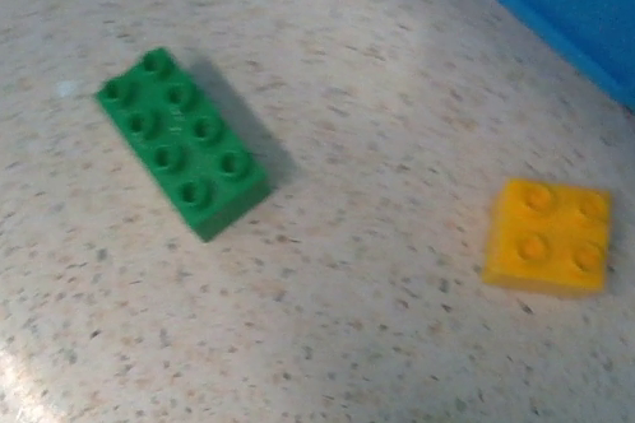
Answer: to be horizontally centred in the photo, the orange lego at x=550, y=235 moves left.
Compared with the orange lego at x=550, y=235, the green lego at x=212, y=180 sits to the left in the photo.
